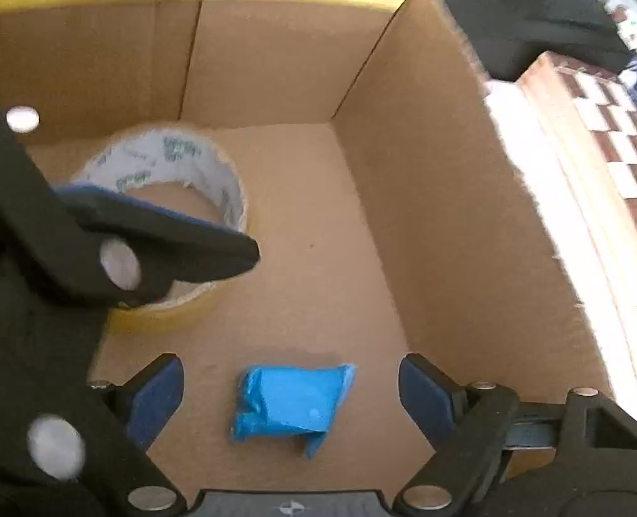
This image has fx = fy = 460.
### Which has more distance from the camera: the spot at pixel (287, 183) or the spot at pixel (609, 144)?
spot at pixel (609, 144)

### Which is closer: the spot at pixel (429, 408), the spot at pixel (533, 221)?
spot at pixel (429, 408)

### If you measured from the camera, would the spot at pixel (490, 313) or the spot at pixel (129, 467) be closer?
spot at pixel (129, 467)

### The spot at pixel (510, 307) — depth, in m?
0.181

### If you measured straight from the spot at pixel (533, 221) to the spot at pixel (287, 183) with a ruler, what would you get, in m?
0.134

